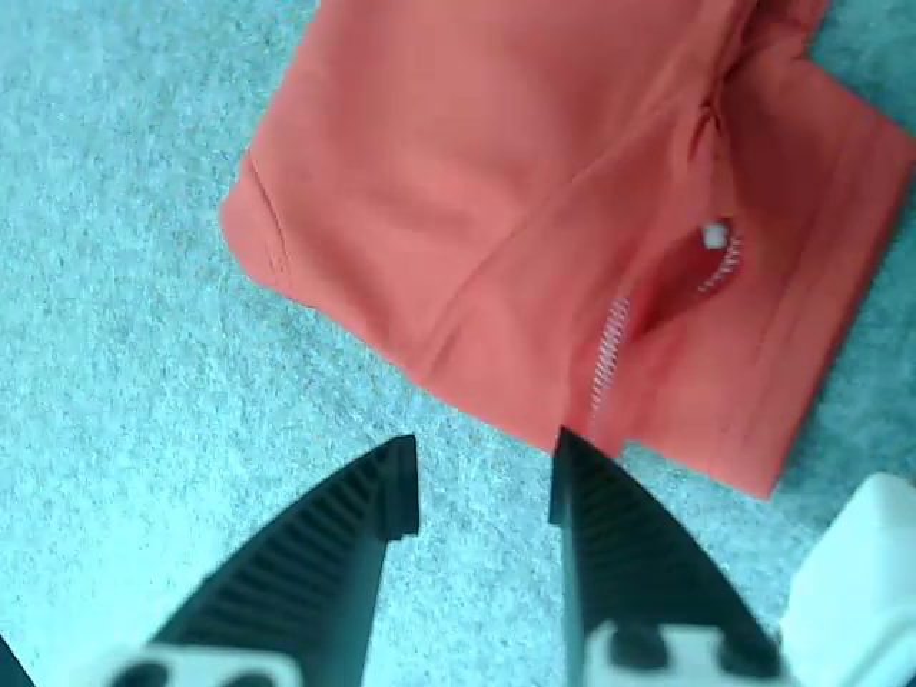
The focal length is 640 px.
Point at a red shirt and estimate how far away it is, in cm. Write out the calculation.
Pixel: (544, 188)
Edges: (301, 46), (855, 305)
Apparent span = √((855 − 301)² + (305 − 46)²) = 612 px
True span ≈ 20.5 cm
Depth = focal length × true span / apparent span = 640 × 20.5 / 612 = 21.4 cm
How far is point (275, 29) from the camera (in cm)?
26.5
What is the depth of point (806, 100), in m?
0.17
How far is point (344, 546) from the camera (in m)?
0.10
